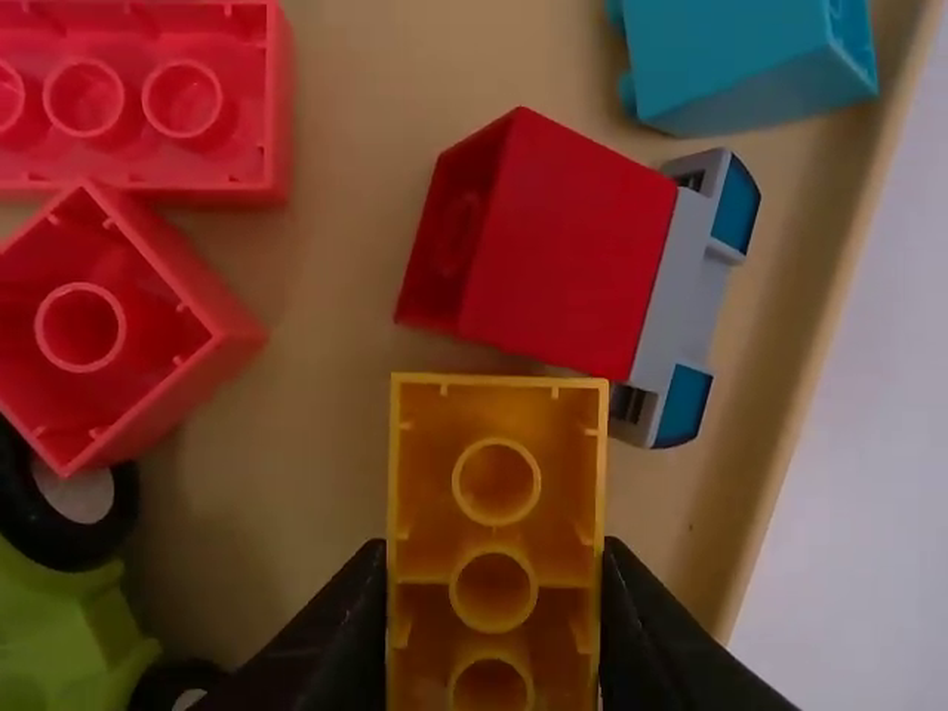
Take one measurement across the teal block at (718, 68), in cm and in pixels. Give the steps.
Actual size ~ 4.1 cm
Edge pixels: (630, 68), (877, 68)
Size in pixels = 877 - 630 = 247 px
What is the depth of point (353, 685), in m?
0.072
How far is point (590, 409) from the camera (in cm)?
8.7
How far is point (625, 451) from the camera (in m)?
0.108
